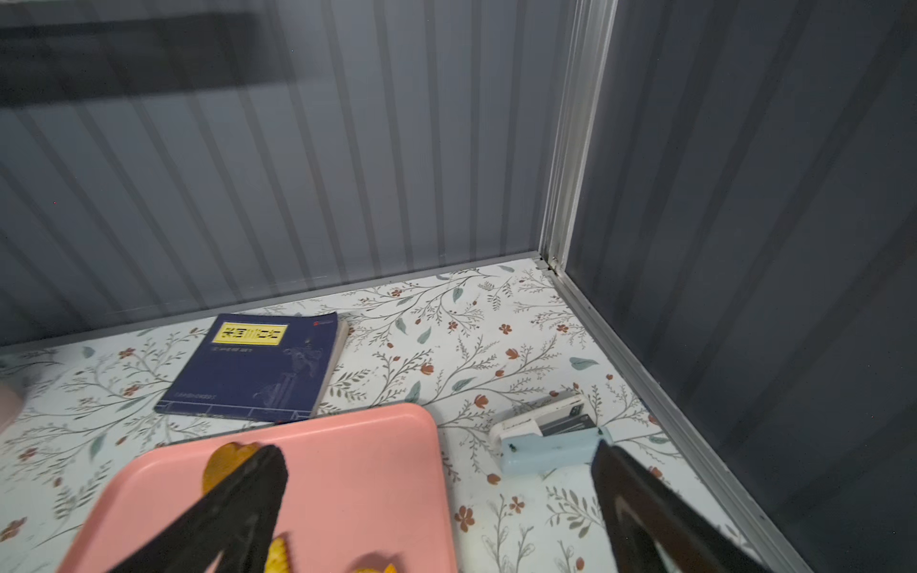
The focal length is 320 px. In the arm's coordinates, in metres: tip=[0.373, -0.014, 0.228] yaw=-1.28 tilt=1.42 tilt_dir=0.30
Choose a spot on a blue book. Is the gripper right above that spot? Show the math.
Blue book: pixel (252, 369)
Spot straight below the gripper: below the picture
Error right in the picture ≈ -0.240 m
Error up in the picture ≈ 0.209 m
Picture right, in the arm's axes = (cos(yaw), sin(yaw)) = (cos(-1.28), sin(-1.28)) = (0.287, -0.958)
Picture up, in the arm's axes = (-sin(yaw), cos(yaw)) = (0.958, 0.287)
Move = error right × picture right + error up × picture up = -0.240 × (0.287, -0.958) + 0.209 × (0.958, 0.287) = (0.131, 0.290) m
New position = tip + move = (0.373, -0.014) + (0.131, 0.290) = (0.504, 0.276) m
Distance to move = √(0.131² + 0.290²) = 0.318 m
Lined up (within 0.02 m)? 0.318 ≥ 0.02, so no
